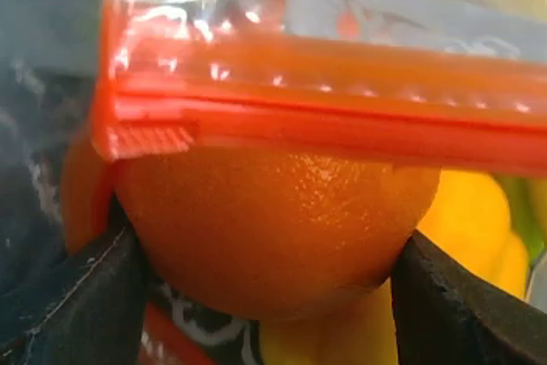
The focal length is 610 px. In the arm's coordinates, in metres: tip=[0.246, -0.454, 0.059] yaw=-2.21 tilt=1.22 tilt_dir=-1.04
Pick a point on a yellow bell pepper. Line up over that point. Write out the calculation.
Yellow bell pepper: pixel (470, 208)
Where the gripper would land: (270, 239)
Error right in the image ≈ 0.045 m
Error up in the image ≈ 0.008 m
Image right, in the arm's axes = (cos(yaw), sin(yaw)) = (cos(-2.21), sin(-2.21)) = (-0.597, -0.803)
Image up, in the arm's axes = (-sin(yaw), cos(yaw)) = (0.803, -0.597)
Move = error right · image right + error up · image up = 0.045 · (-0.597, -0.803) + 0.008 · (0.803, -0.597) = (-0.020, -0.041) m
New position = tip + move = (0.246, -0.454) + (-0.020, -0.041) = (0.226, -0.495) m
Length of the move = √((-0.020)² + (-0.041)²) = 0.046 m
Lined up to begin with (within 0.02 m)? 0.046 ≥ 0.02, so no
